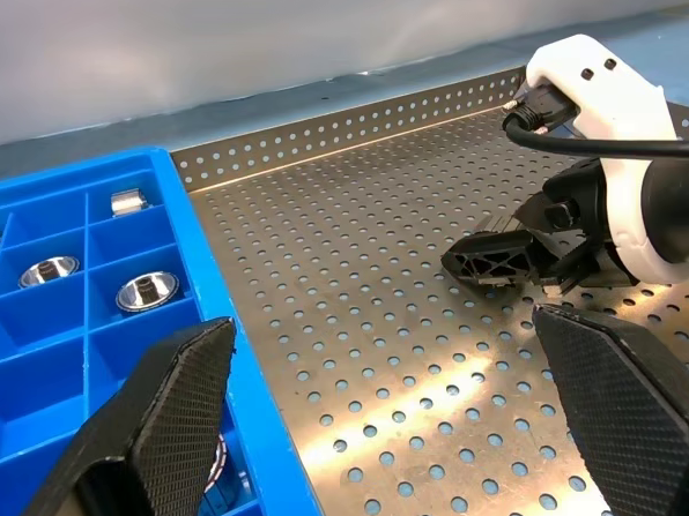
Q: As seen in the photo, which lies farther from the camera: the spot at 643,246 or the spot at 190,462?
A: The spot at 643,246
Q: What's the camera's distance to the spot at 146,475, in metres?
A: 0.061 meters
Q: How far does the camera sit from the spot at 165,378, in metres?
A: 0.072 meters
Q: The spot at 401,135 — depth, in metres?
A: 0.449 meters
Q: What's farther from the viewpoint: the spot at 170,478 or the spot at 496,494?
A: The spot at 496,494
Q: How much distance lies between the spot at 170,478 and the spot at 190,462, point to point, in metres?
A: 0.007 meters
